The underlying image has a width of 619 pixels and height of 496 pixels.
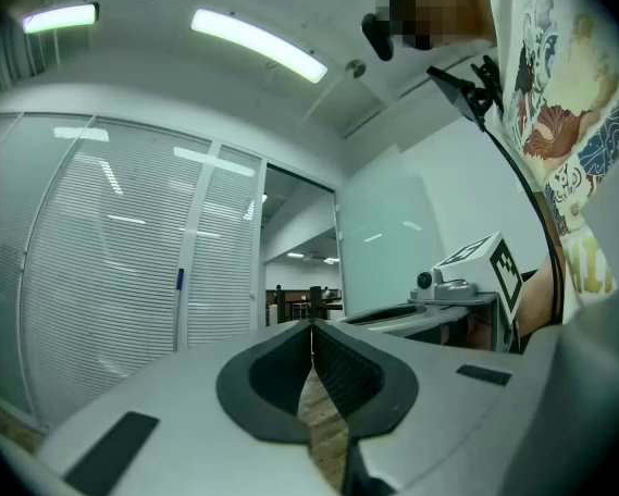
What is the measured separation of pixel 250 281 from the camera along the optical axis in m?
1.142

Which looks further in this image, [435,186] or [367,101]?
[367,101]

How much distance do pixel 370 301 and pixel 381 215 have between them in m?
0.805

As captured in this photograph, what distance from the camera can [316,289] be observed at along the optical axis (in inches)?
113.99

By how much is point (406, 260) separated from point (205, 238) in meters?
1.534

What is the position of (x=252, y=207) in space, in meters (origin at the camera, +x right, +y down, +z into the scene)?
(-0.469, -0.337, 1.288)

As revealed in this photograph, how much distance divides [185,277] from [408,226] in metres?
1.680

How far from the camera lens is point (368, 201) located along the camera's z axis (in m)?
1.577

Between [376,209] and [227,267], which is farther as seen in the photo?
[376,209]

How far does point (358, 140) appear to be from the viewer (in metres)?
2.273

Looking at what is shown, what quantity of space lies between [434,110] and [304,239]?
9.681ft

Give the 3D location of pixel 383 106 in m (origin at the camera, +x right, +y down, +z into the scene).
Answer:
(1.150, -2.150, 1.880)

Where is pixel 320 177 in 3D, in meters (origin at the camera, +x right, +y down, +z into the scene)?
(0.134, -0.840, 1.857)

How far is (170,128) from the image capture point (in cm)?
92.2

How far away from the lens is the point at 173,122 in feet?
3.125

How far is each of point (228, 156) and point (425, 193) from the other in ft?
5.639

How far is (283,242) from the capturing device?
4.025 metres

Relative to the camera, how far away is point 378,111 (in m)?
1.947

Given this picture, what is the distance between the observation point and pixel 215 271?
3.335ft

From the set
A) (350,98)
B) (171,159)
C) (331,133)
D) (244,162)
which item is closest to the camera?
(171,159)

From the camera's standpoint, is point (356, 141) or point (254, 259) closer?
point (254, 259)

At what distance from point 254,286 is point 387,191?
141.5 cm

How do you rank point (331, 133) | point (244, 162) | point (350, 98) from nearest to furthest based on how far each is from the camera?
point (244, 162)
point (350, 98)
point (331, 133)
